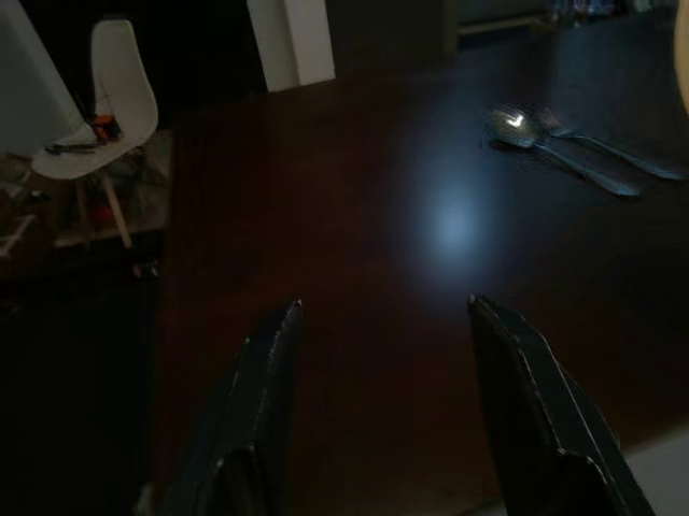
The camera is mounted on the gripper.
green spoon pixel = No green spoon in this image.
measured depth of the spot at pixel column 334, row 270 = 335 millimeters.
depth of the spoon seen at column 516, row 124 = 447 millimeters.
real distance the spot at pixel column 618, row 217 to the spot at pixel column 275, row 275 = 273 millimeters.
